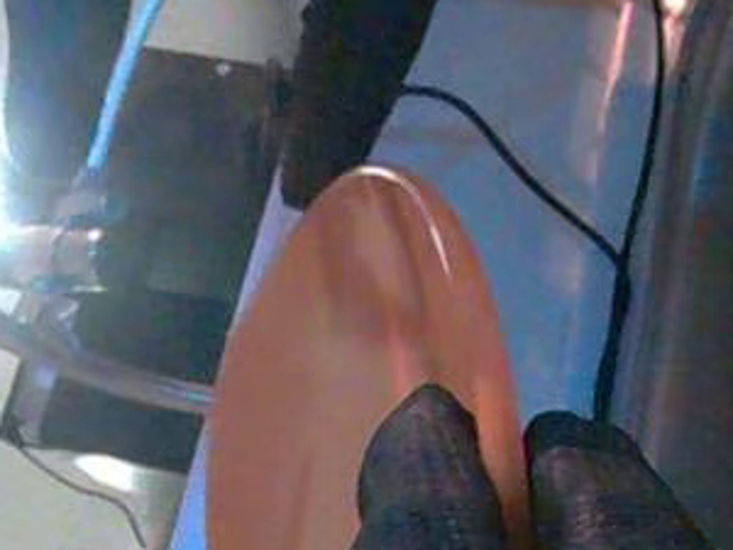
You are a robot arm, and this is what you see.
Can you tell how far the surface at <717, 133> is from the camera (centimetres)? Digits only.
51.2
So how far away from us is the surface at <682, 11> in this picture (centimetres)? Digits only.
59.6
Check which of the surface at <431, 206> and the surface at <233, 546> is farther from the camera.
surface at <233, 546>
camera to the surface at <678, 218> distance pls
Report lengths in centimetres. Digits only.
51.8
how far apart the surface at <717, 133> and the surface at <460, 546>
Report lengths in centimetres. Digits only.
48.6
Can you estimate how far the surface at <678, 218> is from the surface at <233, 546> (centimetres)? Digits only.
35.1
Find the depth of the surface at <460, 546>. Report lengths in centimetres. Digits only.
6.9
